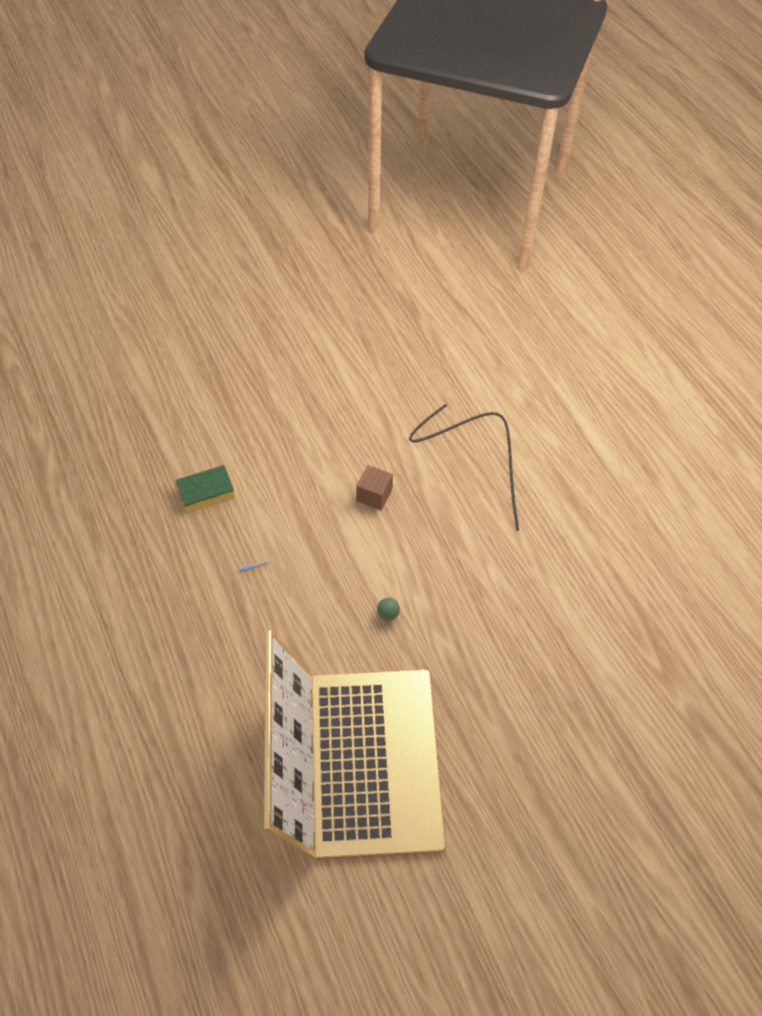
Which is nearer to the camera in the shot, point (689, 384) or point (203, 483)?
point (203, 483)

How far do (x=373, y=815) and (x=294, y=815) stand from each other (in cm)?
15.4

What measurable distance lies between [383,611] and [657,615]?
511 millimetres

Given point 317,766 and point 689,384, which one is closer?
point 317,766

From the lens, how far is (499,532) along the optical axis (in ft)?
6.103

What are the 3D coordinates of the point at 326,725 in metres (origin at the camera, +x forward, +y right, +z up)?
(1.623, -0.092, -0.372)

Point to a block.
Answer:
(374, 487)

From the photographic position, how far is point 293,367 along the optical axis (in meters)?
2.090

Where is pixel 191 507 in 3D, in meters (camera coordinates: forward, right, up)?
(1.862, -0.371, 0.001)

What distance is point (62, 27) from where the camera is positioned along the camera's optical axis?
282.0cm

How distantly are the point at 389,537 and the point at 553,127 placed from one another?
90.6 centimetres

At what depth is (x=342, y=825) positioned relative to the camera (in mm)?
1530

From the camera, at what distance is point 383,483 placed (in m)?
1.853

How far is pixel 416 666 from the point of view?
170.0 cm

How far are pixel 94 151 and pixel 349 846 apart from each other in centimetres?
191.1

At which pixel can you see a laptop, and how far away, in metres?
(350,760), 1.590 metres

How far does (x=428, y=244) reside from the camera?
2.317 metres

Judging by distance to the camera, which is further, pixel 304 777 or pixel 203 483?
pixel 203 483

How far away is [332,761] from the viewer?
1.589 m
